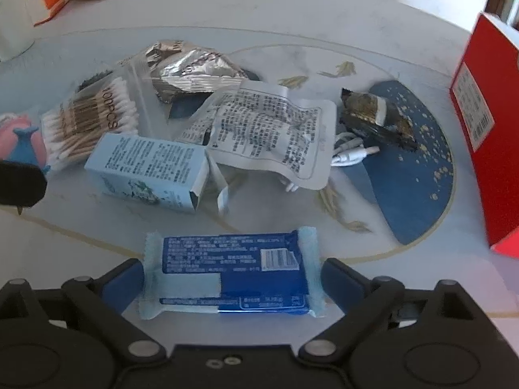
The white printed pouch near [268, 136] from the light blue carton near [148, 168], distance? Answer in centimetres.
6.7 cm

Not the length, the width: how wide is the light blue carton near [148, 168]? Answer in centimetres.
3.4 cm

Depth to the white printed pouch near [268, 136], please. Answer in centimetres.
16.2 cm

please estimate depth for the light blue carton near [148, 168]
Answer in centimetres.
15.0 cm

